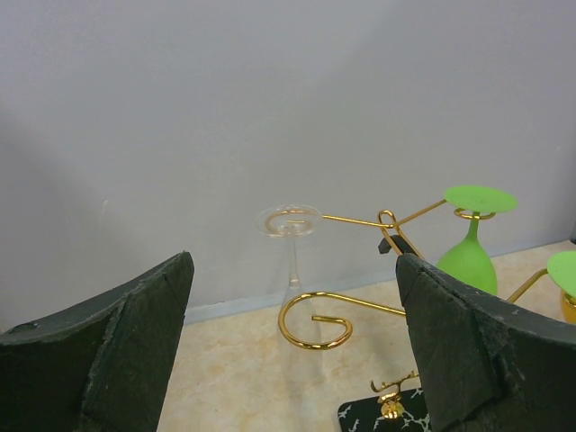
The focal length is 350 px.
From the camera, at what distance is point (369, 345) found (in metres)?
0.571

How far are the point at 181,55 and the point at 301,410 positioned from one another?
0.521 m

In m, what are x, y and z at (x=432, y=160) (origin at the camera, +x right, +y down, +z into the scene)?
(0.256, -0.102, 0.642)

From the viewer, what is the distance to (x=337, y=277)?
719mm

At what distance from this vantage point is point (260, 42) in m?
0.498

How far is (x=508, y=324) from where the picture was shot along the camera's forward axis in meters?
0.074

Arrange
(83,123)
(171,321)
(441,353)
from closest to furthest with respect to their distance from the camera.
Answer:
(441,353) → (171,321) → (83,123)

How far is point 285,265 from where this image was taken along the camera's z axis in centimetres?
68.3

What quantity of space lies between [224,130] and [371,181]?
10.75 inches

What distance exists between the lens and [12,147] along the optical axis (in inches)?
19.38

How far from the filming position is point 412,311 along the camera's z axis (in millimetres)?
128

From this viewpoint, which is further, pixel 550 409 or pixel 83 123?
pixel 83 123

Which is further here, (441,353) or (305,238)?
(305,238)

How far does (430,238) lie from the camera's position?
719mm

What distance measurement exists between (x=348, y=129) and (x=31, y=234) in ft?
1.768

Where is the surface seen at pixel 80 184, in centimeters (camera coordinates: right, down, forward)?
(-32.6, -5.0, 53.6)

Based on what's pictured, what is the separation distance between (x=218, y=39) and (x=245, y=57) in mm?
43
